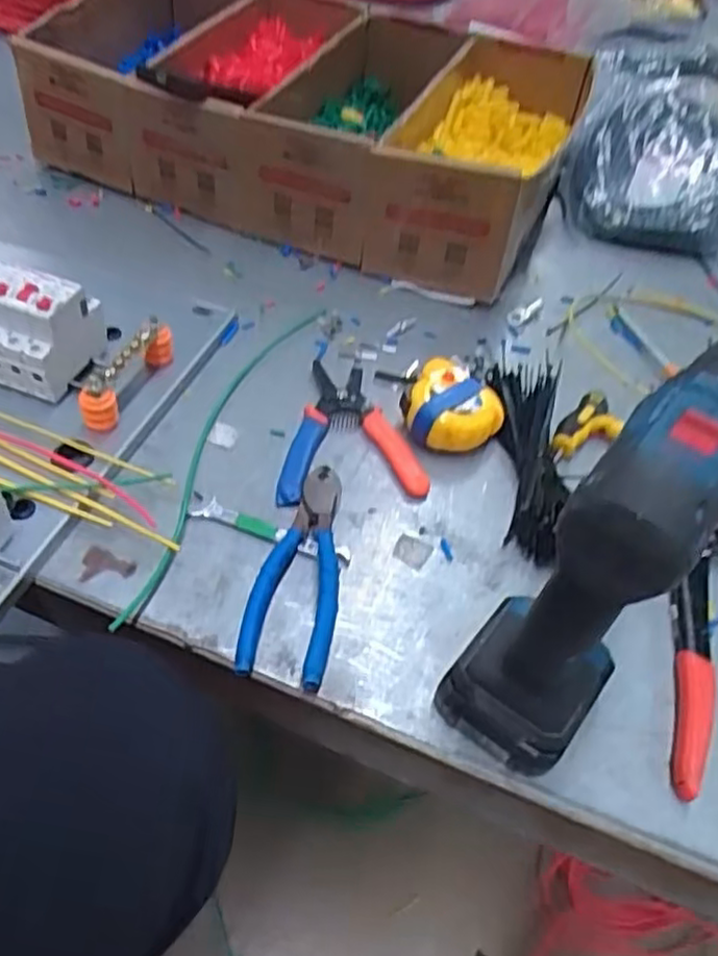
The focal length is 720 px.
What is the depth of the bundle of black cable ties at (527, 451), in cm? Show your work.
Endpoints: (520, 365), (536, 566)
True size ≈ 15.0 cm
Size in the image = √((536 − 520)² + (566 − 365)²) = 202 px
Depth = focal length × true size / size in the image = 720 × 15.0 / 202 = 53.5 cm
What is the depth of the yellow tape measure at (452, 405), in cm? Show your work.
Endpoints: (401, 408), (504, 408)
True size ≈ 7.9 cm
Size in the image = 504 − 401 = 103 px
Depth = focal length × true size / size in the image = 720 × 7.9 / 103 = 55.2 cm
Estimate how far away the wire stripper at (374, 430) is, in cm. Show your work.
Endpoints: (277, 481), (430, 481)
True size ≈ 11.7 cm
Size in the image = 430 − 277 = 153 px
Depth = focal length × true size / size in the image = 720 × 11.7 / 153 = 55.1 cm
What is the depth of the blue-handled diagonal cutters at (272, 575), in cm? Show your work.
Endpoints: (327, 466), (309, 693)
True size ≈ 14.7 cm
Size in the image = √((327 − 309)² + (693 − 466)²) = 228 px
Depth = focal length × true size / size in the image = 720 × 14.7 / 228 = 46.4 cm
